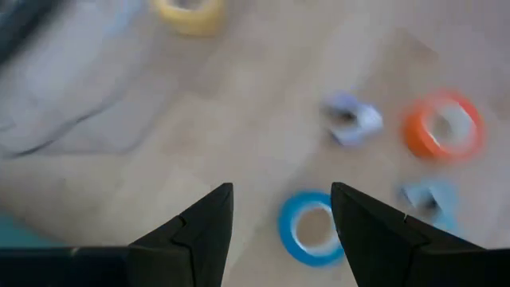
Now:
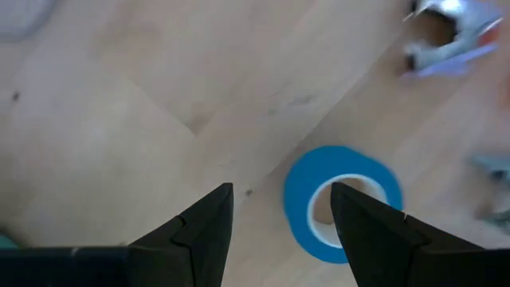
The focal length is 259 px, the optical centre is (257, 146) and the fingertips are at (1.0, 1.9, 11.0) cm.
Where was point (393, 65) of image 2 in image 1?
[327, 141]
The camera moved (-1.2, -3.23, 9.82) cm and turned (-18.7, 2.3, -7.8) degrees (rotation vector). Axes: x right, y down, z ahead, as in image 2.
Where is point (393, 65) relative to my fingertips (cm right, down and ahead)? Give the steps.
In image 1: (327, 141)
Lens distortion: small
Without the rotation = (327, 141) rotated by (18.7, -2.3, 7.8) degrees = (325, 63)
Parallax in x = 325 - 393 = -68 px
Pixels from centre = 325 - 257 = 68 px
Depth = (focal length · move right - pixels from centre · move ahead) / parallax = (259 · (-1.2) - 68 · 9.82) / (-68) = (-310.8 - 667.76) / (-68) = -978.56 / (-68) = 14.4 cm
Right of the camera = (x - centre x) · depth / focal length = (393 - 257) · 14.4 / 259 = 7.6 cm
Down from the camera = (y - centre y) · depth / focal length = (65 - 146) · 14.4 / 259 = -4.5 cm
Offset = (right, down, depth) - fingertips = (7.6, -4.5, 14.4) - (1.0, 1.9, 11.0) = (6.6, -6.4, 3.4) cm
Would closing now pinch that exact spot? no
